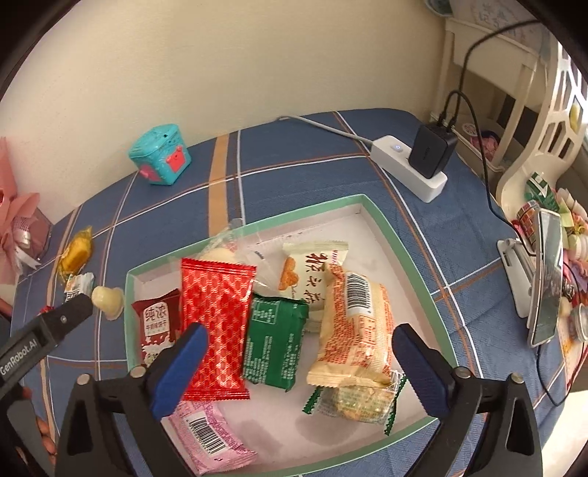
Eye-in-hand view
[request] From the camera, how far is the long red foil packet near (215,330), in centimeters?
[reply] About 16.1 centimeters
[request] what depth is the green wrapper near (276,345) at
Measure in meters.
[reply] About 0.163 meters
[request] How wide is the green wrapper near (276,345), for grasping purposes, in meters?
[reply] About 0.043 meters
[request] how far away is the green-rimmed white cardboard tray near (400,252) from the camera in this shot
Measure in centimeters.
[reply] About 20.5 centimeters
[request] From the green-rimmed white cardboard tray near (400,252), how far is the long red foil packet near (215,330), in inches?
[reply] About 7.1 inches
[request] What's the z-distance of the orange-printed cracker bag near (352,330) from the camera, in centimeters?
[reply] About 14.3 centimeters
